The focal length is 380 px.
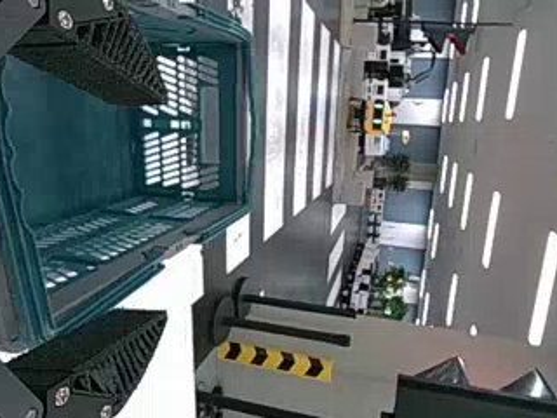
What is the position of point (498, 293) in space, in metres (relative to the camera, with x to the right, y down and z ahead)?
(3.115, 1.197, 5.106)

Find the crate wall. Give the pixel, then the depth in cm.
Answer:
[241,131], 42.9 cm

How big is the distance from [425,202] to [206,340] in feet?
36.649

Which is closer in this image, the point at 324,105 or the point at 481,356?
the point at 481,356

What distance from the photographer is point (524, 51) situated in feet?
16.782

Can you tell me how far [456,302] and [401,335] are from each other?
224.01 inches

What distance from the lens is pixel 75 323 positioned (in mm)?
213

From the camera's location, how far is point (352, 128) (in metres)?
6.984

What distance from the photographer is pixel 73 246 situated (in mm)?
324

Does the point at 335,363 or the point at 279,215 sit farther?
the point at 279,215

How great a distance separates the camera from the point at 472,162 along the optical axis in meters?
7.827

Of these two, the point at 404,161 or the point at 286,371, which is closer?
the point at 286,371

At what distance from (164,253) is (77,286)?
0.075 meters

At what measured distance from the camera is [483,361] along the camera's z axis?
2.491 meters

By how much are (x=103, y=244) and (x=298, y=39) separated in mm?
3798

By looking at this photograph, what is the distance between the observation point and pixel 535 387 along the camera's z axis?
158.0cm

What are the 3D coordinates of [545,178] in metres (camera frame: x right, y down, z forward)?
(2.956, -0.337, 3.945)

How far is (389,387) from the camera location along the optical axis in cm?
229.3
